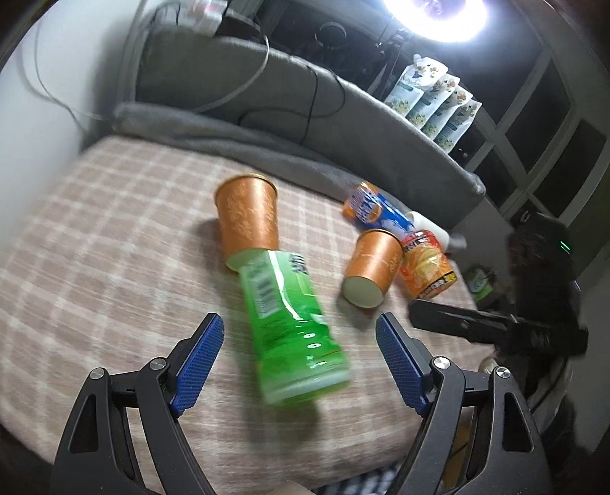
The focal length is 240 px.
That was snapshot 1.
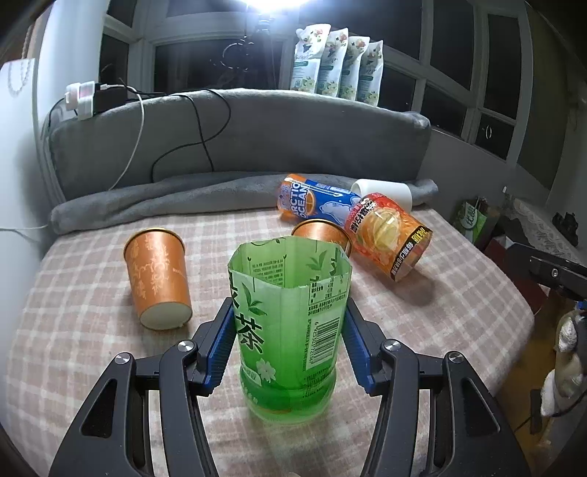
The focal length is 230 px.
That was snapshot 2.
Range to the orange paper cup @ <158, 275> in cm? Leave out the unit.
17.1
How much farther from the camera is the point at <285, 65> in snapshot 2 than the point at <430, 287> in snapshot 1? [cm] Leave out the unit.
46.0
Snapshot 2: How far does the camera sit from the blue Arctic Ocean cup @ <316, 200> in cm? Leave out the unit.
31.9
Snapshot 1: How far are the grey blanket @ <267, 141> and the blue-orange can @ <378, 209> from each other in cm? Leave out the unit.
21.9
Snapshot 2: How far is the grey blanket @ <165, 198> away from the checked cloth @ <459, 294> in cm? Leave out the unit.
47.5
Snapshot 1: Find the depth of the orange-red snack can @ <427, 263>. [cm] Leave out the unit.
30.5
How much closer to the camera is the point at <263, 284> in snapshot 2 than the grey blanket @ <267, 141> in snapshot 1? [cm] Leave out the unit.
27.9
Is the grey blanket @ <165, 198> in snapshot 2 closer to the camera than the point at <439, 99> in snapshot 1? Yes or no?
yes
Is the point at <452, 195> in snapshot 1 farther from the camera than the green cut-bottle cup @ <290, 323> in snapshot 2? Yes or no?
yes
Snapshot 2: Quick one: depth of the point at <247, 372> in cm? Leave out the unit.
10.6
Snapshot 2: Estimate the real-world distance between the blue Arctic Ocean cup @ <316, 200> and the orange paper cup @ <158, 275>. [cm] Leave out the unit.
23.0
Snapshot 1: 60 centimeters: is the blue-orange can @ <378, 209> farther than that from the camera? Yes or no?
no
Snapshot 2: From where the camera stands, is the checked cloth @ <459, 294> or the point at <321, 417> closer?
point at <321, 417>
